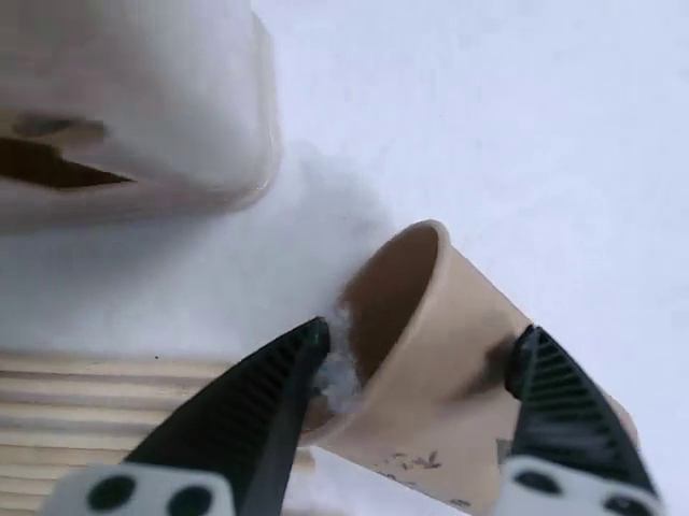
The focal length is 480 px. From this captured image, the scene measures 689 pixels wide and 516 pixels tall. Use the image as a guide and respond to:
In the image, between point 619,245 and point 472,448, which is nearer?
point 472,448

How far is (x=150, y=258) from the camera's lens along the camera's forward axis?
17.5cm

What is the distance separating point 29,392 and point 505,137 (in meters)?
0.196

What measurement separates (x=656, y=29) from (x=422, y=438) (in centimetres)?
17.2

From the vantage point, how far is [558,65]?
0.587 ft

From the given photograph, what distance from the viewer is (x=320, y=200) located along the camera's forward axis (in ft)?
0.582

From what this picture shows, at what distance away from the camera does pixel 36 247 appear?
0.172 metres

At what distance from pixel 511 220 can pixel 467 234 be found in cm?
1.7

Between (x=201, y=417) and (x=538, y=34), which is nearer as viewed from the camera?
(x=201, y=417)

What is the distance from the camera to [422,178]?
17.8 centimetres

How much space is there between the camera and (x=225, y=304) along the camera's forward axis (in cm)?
17.8

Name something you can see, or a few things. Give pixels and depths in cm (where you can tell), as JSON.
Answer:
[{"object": "toppled cup", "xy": [430, 311], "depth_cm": 10.8}, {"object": "basket", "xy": [140, 108]}, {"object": "chopsticks", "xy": [108, 410], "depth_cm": 17.6}]

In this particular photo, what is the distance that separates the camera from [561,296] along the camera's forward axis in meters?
0.182

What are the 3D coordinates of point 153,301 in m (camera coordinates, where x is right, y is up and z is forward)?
(-0.073, -0.016, 0.176)

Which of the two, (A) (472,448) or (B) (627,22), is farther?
(B) (627,22)

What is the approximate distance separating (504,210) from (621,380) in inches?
3.12

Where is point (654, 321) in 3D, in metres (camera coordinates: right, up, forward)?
(0.114, -0.024, 0.185)

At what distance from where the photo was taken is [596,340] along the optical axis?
0.184m
